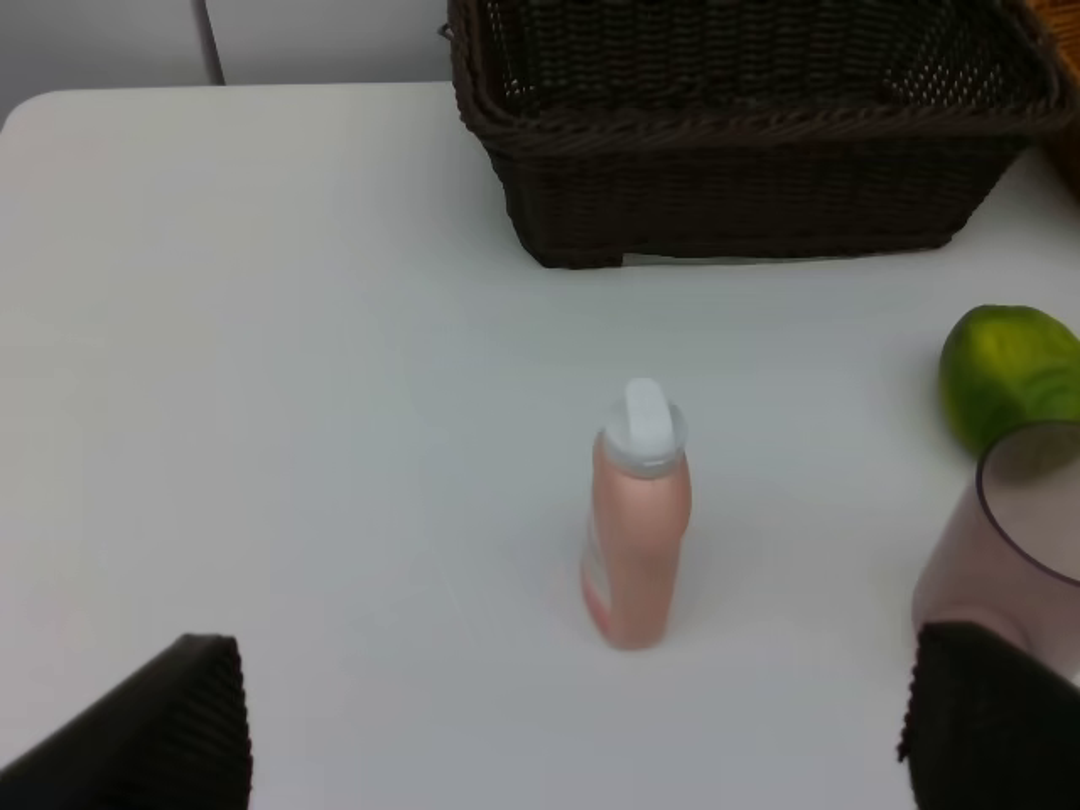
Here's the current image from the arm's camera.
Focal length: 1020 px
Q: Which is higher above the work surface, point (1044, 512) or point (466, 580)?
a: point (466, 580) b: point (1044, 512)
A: b
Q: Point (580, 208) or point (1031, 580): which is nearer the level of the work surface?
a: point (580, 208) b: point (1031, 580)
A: a
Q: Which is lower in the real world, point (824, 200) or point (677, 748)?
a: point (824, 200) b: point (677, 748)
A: b
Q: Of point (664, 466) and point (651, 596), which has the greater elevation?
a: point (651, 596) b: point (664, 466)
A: b
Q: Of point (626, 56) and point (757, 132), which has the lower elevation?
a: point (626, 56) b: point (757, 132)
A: a
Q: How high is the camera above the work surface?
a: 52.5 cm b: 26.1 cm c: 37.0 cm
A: c
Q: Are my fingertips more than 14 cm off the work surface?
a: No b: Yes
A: b
